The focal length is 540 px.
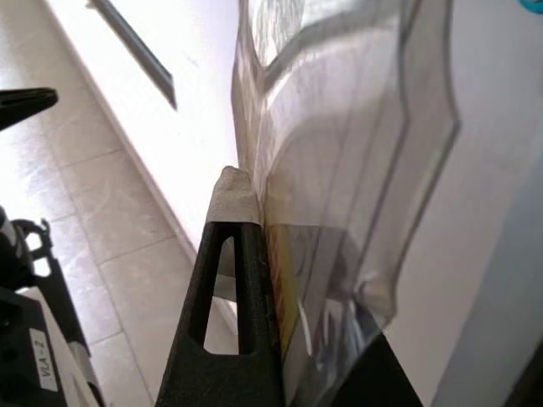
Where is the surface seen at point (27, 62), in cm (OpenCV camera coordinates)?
(-121.0, -69.9, 257.7)

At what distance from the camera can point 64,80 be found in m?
2.488

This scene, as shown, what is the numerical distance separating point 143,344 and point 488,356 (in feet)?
4.835

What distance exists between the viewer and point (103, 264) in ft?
6.013

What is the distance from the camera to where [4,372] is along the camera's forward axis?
25.9cm

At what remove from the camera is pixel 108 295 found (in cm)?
174.5

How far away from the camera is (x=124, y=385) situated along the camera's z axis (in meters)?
1.527

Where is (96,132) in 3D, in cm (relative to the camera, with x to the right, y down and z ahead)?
(-76.0, -30.8, 228.3)

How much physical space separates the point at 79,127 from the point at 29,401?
2.217 m

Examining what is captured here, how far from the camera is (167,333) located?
1658 millimetres

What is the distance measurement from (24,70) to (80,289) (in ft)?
4.450

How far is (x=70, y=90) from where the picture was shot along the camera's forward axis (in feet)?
8.056

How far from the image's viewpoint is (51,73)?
8.284 feet

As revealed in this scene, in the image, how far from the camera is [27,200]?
2.010 metres

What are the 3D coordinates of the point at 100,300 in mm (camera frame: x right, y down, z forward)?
(-564, 320, 1731)

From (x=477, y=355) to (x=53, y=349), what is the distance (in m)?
0.234
